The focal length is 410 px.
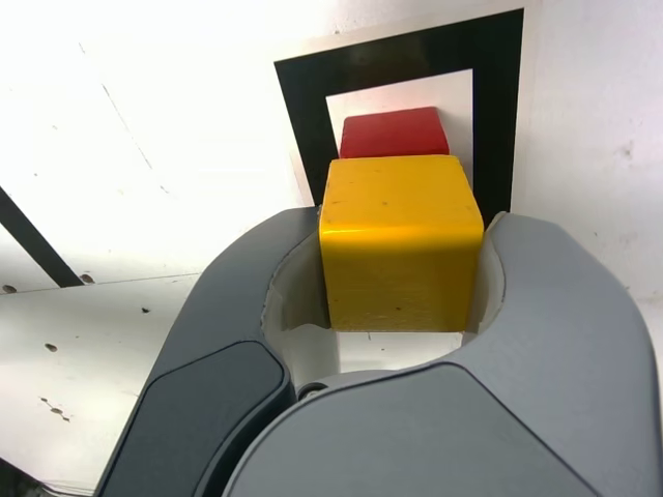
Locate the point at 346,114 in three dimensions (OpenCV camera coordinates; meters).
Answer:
(0.008, -0.060, 0.179)

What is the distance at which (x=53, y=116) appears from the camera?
7.54 inches

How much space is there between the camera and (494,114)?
0.569 ft

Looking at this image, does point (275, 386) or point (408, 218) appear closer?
point (275, 386)

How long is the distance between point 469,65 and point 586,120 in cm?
5.8

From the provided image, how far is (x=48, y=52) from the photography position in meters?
0.172

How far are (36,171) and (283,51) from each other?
15.0 centimetres

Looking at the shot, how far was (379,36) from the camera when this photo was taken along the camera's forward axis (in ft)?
0.518

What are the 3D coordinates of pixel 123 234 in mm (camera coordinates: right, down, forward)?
(-120, -9, 236)

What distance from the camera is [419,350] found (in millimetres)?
284

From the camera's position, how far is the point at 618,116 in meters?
0.169

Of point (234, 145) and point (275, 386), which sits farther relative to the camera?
point (234, 145)

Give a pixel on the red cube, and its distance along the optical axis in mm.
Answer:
(395, 134), 156 mm

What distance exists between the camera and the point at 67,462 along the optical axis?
0.480m

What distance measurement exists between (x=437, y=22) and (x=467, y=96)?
0.107ft

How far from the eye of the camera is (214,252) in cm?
23.9

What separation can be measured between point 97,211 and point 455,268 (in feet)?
0.679
